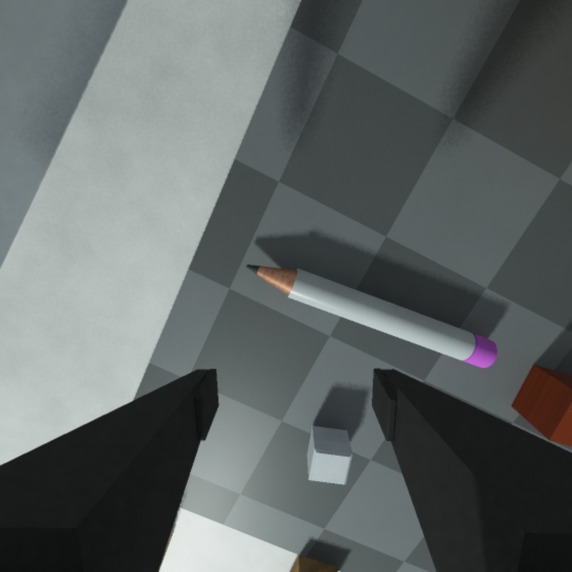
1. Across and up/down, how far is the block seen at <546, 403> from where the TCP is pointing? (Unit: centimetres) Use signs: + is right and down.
[+11.6, +3.0]
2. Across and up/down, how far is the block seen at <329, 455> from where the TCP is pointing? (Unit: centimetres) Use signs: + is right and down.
[+1.7, +5.8]
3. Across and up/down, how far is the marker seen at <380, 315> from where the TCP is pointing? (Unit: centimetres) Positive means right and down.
[+3.8, -1.2]
